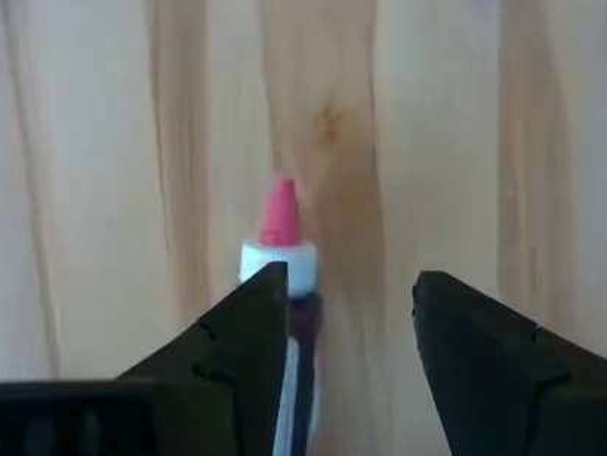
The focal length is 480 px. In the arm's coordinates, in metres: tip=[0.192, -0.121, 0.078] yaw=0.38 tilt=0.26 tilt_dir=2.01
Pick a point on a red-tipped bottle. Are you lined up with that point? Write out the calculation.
Red-tipped bottle: at (282, 233)
Going straight down, the gripper lands at: (340, 231)
Gap right in the image ≈ -0.023 m
Gap up in the image ≈ 0.001 m
Image right, in the arm's axes = (cos(yaw), sin(yaw)) = (cos(0.38), sin(0.38)) = (0.929, 0.371)
Image up, in the arm's axes = (-sin(yaw), cos(yaw)) = (-0.371, 0.929)
Move = gap right × image right + gap up × image up = -0.023 × (0.929, 0.371) + 0.001 × (-0.371, 0.929) = (-0.022, -0.008) m
Target = tip + move = (0.192, -0.121) + (-0.022, -0.008) = (0.170, -0.129) m
Distance to move = √((-0.022)² + (-0.008)²) = 0.023 m
Lined up (within 0.02 m)? 0.023 ≥ 0.02, so no
